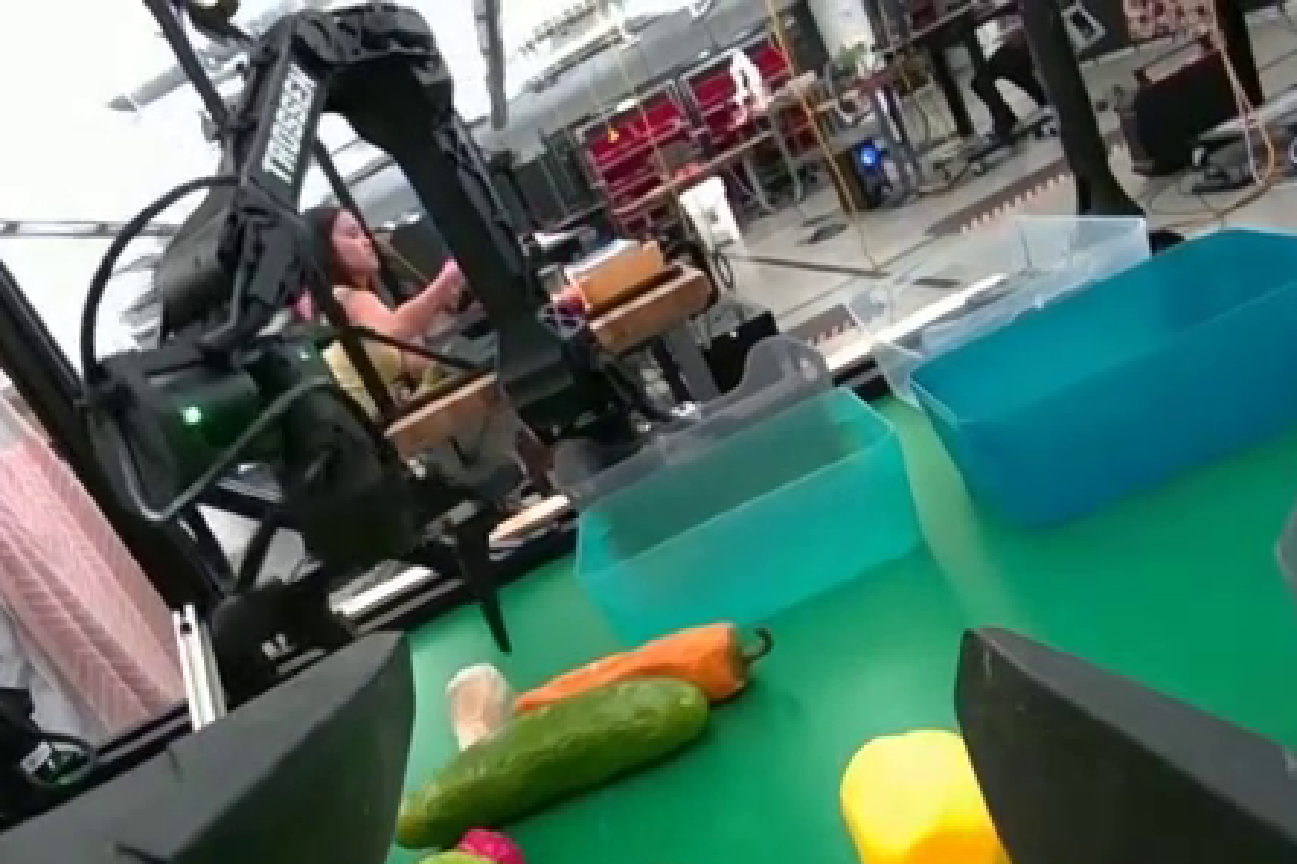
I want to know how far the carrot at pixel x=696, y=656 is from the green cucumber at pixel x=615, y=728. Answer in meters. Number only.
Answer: 0.061
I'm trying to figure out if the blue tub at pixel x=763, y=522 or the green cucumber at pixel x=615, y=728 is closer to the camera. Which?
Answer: green cucumber
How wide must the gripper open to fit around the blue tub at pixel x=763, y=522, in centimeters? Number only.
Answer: 18.9
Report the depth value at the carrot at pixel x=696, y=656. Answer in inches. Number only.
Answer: 19.1
